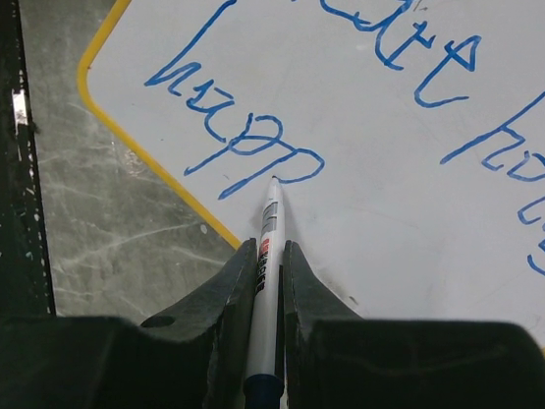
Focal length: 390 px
* **distance from camera to the surface at (38, 52):** 33.7 cm.
* **farthest of the surface at (235, 340) and the surface at (538, 134):** The surface at (538, 134).
* **depth of the surface at (218, 366):** 6.8 cm.
* **nearer of the surface at (15, 268) and the surface at (463, 36):** The surface at (463, 36).
* **estimated depth of the surface at (339, 156):** 19.9 cm.
* **the surface at (235, 340)–the surface at (38, 52) distance:** 35.5 cm.
